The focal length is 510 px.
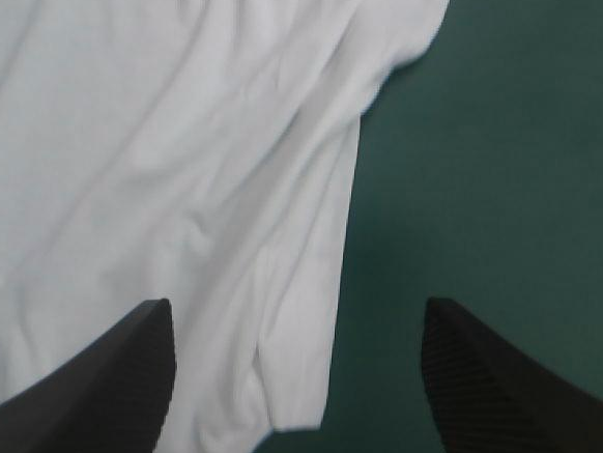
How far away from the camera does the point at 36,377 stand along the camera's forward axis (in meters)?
0.299

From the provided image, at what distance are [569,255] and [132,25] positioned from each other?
0.892 feet

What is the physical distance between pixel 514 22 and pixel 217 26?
16.2 centimetres

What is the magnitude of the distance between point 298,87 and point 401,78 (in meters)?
0.056

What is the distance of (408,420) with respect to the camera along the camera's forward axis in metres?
0.284

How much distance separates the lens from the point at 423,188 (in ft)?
0.917

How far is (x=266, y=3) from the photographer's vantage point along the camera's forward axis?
282mm

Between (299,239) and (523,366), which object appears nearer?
(523,366)

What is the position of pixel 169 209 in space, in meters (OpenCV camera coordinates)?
(-0.072, -0.009, 0.277)

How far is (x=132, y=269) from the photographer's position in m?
0.287

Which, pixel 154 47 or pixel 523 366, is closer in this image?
pixel 523 366

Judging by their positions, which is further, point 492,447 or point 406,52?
point 406,52

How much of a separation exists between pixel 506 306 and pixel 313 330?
4.05 inches

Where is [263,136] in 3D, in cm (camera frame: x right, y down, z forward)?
(-2.1, -5.0, 28.0)

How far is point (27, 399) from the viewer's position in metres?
0.079

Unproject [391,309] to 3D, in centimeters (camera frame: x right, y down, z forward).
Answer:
(4.9, 4.5, 28.3)

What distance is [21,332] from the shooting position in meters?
0.301

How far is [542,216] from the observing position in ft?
0.903

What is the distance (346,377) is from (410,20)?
198mm

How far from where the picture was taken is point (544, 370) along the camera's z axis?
3.52 inches

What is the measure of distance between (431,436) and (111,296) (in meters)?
0.192
